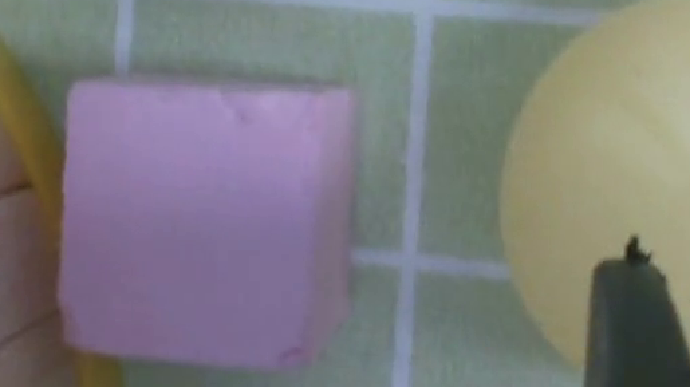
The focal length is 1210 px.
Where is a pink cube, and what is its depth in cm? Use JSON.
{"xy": [208, 218], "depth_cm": 16.0}
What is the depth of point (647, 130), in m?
0.16
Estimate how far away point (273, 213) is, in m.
0.16
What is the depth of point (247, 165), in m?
0.16
